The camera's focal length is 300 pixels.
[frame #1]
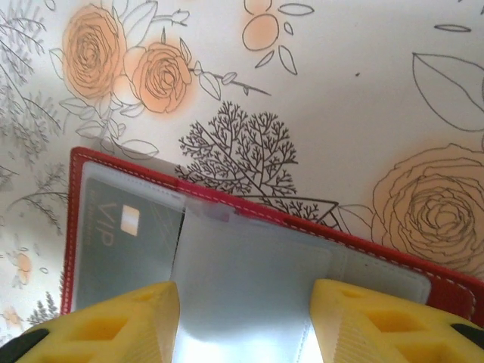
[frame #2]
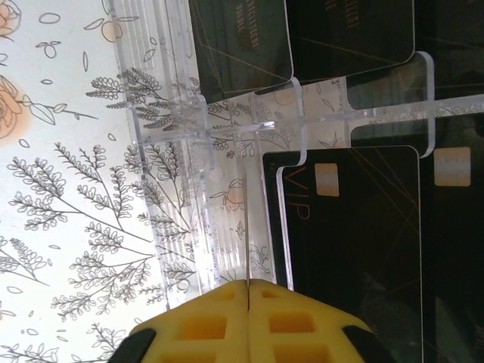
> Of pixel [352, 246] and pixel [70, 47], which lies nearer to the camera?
Pixel [352, 246]
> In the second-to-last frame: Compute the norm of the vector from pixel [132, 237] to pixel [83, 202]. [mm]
30 mm
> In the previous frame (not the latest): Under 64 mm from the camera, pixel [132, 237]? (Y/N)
N
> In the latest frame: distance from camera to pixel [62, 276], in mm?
145 mm
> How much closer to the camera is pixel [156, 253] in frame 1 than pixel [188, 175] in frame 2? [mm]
40 mm
